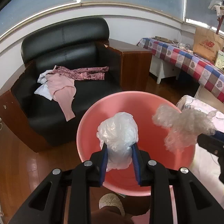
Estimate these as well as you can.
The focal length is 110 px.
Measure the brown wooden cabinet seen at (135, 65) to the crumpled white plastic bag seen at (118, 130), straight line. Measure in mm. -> approx. 479 mm
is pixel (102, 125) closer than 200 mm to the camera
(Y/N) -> Y
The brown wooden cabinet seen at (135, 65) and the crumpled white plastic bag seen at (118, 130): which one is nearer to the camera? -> the crumpled white plastic bag
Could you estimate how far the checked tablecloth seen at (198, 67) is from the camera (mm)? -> approx. 607 mm
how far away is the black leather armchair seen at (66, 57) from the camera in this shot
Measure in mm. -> approx. 709 mm
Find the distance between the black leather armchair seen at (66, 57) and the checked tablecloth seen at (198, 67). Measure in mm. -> approx. 1091 mm
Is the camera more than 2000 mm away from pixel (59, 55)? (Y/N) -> N
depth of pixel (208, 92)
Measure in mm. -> approx. 630 mm
